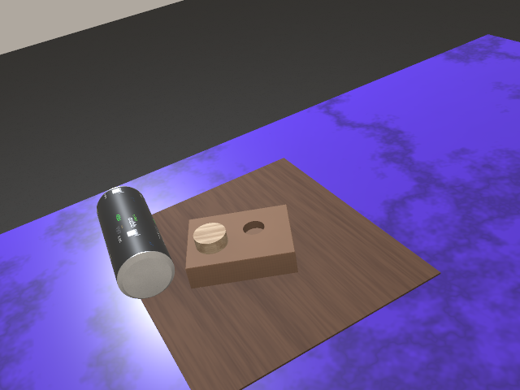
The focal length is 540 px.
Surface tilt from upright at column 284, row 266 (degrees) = 0
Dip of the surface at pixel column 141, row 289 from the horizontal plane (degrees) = 90
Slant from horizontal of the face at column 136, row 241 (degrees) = 4
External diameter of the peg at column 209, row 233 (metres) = 0.032
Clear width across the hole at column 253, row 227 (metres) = 0.021
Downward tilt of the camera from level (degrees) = 34
